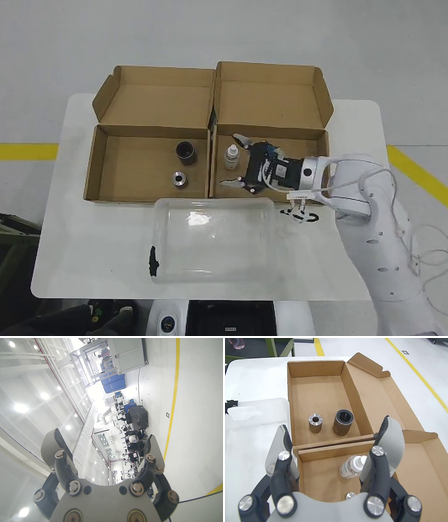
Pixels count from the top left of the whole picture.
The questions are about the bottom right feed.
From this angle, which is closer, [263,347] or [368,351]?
[263,347]

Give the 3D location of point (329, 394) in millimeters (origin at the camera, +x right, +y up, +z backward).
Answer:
(-29, 132, -442)

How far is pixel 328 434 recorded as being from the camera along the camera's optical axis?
374mm

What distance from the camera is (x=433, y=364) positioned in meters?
2.00

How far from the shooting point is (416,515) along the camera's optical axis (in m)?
0.07

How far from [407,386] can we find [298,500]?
6.072 feet

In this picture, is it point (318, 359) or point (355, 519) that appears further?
point (318, 359)

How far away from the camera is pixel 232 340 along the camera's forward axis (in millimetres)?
715

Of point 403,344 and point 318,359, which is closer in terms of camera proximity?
point 318,359

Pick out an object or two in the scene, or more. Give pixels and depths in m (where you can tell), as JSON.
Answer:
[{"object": "small white bottle", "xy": [353, 465], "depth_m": 0.229}, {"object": "dark hollow cylinder", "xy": [344, 422]}, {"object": "clear plastic bin", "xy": [229, 436]}, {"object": "silver cylinder", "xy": [315, 423], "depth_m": 0.328}]

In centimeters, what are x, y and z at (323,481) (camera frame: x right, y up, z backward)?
(-3.6, -13.2, -31.4)

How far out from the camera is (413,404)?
1.38 meters

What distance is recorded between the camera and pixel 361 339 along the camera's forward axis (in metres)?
1.94

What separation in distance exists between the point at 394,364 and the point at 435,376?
763 millimetres

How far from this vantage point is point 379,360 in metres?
1.71

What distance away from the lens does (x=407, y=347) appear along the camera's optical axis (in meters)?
2.13

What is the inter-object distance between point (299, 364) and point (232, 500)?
0.44m

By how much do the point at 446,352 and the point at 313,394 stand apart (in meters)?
3.77
